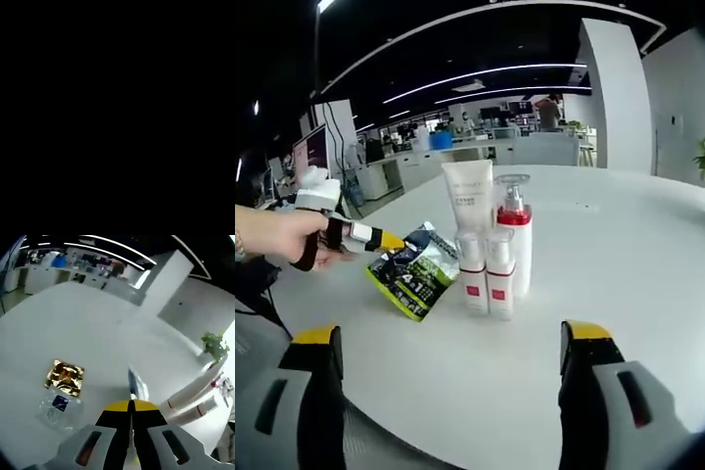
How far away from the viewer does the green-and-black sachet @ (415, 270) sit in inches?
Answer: 11.8
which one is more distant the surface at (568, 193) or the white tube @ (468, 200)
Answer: surface at (568, 193)
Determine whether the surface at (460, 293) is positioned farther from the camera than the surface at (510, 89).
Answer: No.
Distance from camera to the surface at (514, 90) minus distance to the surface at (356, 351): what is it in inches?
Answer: 159.1
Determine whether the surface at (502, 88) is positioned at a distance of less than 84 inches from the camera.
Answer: No.
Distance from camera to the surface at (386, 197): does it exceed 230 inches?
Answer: No.
